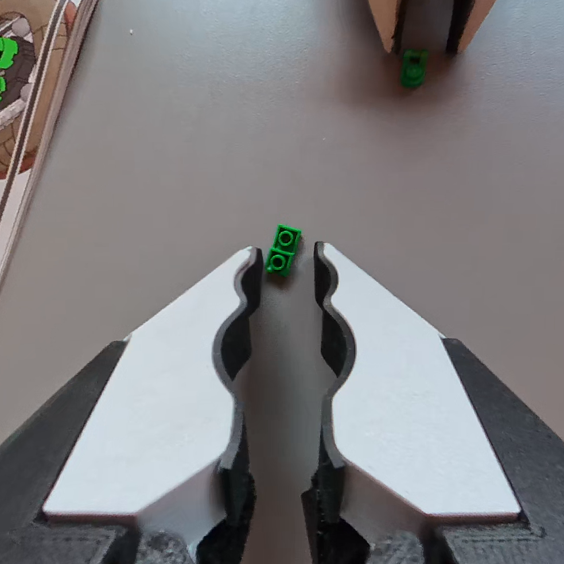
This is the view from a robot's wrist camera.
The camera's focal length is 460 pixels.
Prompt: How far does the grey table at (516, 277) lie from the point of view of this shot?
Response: 0.149 m

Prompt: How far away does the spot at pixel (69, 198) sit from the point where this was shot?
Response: 0.167 m

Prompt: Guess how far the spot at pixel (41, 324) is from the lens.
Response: 0.158 m

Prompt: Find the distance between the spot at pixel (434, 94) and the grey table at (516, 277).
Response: 0.070 m

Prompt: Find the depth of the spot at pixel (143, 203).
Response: 0.164 m

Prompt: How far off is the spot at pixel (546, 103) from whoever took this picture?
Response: 0.159 m

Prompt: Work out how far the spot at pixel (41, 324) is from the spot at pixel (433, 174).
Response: 0.143 m

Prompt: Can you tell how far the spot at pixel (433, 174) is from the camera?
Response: 0.158 m

